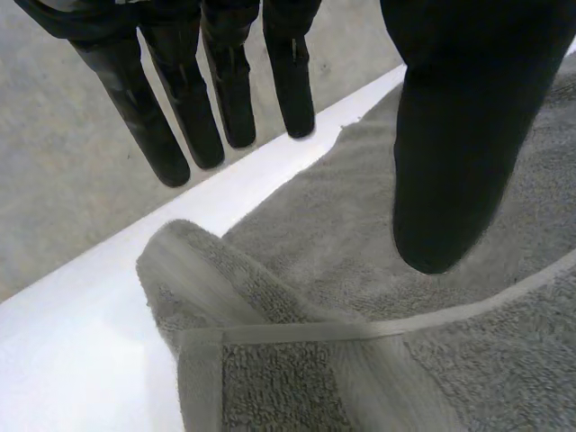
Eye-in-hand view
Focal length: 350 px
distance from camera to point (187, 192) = 636 mm.
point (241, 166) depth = 650 mm.
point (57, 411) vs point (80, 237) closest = Point (57, 411).
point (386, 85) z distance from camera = 729 mm.
